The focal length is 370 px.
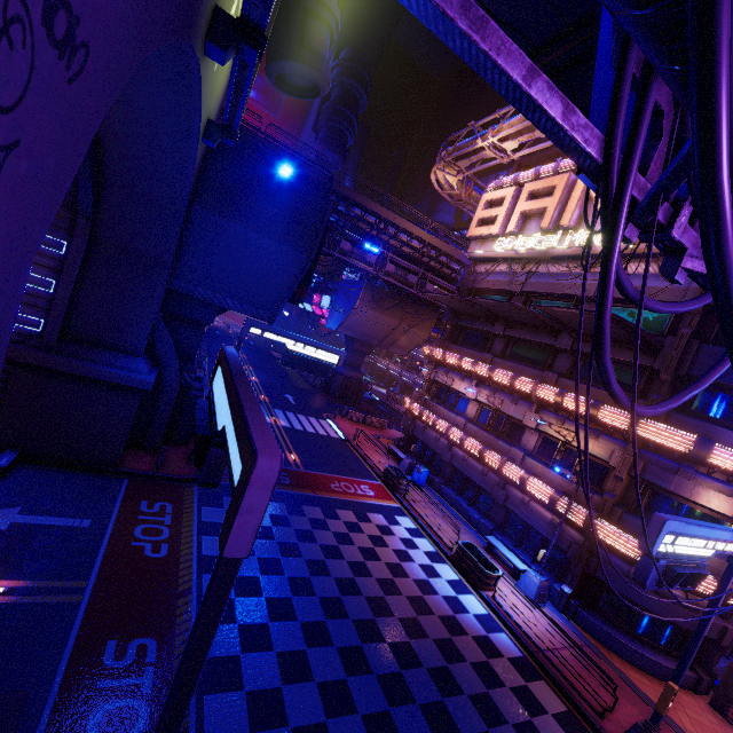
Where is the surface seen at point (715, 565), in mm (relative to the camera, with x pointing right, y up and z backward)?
(13277, -7565, -13953)

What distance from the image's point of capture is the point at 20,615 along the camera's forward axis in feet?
27.4

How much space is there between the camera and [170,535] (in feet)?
40.9

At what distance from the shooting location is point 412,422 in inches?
1167

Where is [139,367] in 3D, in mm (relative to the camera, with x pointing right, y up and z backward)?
(-8844, -22, -14258)

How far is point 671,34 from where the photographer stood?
215cm

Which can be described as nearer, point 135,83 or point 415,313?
point 135,83

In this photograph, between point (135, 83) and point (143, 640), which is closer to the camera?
point (135, 83)

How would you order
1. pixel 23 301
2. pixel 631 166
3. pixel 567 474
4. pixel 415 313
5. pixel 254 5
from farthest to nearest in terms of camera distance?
1. pixel 415 313
2. pixel 567 474
3. pixel 23 301
4. pixel 254 5
5. pixel 631 166

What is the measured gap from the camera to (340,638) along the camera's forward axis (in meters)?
11.0

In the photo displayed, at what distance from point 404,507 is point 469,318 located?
1438cm

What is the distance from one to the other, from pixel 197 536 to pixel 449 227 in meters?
71.0

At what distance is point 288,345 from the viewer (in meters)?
18.0

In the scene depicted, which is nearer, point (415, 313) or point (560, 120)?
point (560, 120)

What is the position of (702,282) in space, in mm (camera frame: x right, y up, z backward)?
(4253, 1065, -4637)

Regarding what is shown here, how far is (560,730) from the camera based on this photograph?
10734mm

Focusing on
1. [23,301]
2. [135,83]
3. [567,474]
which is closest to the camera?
[135,83]

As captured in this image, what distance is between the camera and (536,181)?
23.2 m

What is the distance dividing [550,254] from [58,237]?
76.4 feet

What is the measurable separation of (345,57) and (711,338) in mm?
69098

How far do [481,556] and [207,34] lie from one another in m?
19.6

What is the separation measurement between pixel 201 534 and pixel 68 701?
5908mm

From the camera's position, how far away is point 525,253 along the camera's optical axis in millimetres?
23203
